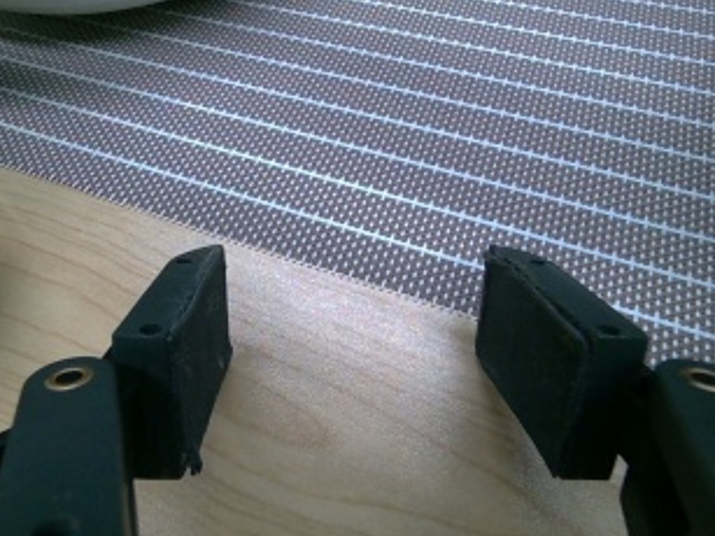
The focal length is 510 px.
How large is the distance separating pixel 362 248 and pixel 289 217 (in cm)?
2.0

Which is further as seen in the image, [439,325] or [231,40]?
[231,40]

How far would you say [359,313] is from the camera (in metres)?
0.114

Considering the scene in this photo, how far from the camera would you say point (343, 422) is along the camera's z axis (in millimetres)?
102

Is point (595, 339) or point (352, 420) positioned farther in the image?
point (352, 420)

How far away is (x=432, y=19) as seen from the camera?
0.544 feet

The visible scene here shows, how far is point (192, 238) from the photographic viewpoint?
0.123 metres

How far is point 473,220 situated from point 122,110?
0.106 m

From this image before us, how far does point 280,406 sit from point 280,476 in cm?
1.3

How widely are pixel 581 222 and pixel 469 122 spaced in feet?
0.133

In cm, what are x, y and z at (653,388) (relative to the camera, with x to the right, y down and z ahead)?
(3.8, 1.5, 6.8)

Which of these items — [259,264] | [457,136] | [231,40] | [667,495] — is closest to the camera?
[667,495]

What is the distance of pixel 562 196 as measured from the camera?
13.1cm

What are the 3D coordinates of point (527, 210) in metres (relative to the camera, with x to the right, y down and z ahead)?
(0.041, -0.014, 0.128)

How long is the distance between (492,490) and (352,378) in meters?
0.033

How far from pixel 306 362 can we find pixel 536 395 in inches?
1.89

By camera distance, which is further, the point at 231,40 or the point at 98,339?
the point at 231,40

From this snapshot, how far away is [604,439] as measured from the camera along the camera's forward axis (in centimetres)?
7.3

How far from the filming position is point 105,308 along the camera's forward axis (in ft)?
0.371

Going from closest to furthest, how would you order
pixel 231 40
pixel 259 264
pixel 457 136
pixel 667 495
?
1. pixel 667 495
2. pixel 259 264
3. pixel 457 136
4. pixel 231 40

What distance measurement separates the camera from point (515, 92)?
14.9cm

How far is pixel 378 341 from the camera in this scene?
110 millimetres

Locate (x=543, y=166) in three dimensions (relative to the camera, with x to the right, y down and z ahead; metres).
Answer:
(0.048, -0.026, 0.135)
